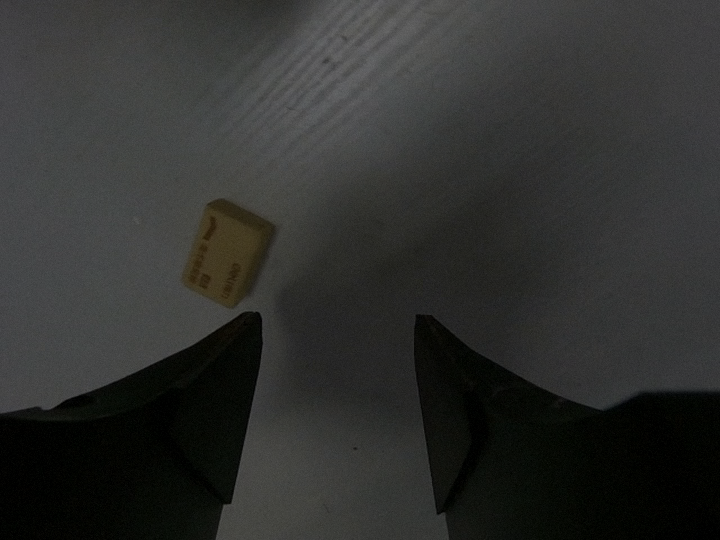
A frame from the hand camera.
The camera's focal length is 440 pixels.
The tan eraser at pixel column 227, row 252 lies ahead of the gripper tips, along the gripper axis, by 0.019 metres.
